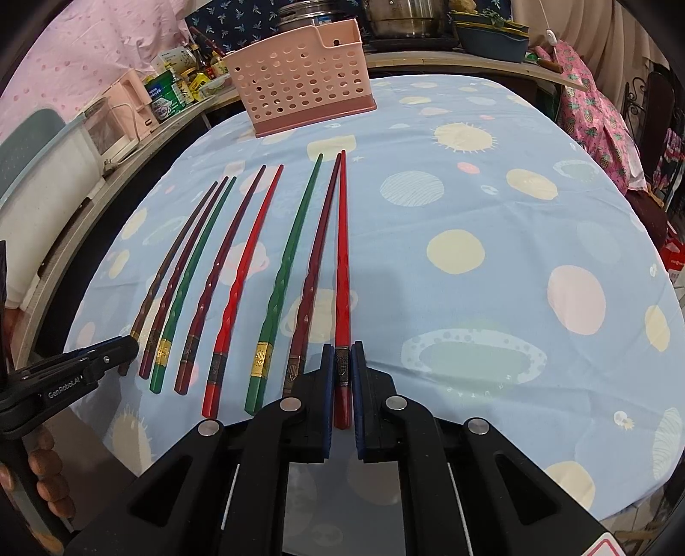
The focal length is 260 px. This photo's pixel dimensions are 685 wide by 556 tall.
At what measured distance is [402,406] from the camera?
2.73 inches

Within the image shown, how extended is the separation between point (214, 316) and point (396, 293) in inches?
4.71

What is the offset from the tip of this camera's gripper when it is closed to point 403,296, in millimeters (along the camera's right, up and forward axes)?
(31, 32, 12)

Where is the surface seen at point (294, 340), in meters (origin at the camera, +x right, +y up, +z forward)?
(-0.027, -0.028, 0.140)

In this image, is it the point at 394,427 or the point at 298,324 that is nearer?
the point at 394,427

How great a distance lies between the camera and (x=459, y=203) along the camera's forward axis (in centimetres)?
17.1

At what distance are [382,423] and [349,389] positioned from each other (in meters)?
0.047

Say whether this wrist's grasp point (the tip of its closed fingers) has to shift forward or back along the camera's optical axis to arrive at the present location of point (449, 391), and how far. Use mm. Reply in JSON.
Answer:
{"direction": "back", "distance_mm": 21}

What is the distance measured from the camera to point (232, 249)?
198 millimetres

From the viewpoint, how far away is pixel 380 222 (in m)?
0.177

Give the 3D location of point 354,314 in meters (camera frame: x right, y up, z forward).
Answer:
(0.005, -0.015, 0.143)

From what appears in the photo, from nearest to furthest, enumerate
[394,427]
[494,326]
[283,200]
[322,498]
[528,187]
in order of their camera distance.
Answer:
[394,427] < [322,498] < [494,326] < [528,187] < [283,200]

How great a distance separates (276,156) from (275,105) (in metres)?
0.111

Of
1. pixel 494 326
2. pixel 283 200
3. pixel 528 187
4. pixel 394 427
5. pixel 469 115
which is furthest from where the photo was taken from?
pixel 469 115

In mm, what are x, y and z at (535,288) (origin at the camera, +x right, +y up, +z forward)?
(108, -1, 122)

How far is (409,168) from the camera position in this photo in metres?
0.206

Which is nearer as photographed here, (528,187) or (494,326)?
(494,326)

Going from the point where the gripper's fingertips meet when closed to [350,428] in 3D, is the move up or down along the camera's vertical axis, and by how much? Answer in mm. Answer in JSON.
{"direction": "down", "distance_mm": 28}

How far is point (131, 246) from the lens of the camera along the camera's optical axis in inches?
10.48

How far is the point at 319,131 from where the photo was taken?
11.45 inches

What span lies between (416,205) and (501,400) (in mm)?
138

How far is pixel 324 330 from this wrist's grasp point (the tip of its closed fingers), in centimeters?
2.2

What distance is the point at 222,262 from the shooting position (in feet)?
0.628

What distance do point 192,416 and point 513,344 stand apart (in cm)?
18.2

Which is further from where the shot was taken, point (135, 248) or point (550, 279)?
point (135, 248)

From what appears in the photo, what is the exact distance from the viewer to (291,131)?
0.314 meters

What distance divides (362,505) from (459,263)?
0.447ft
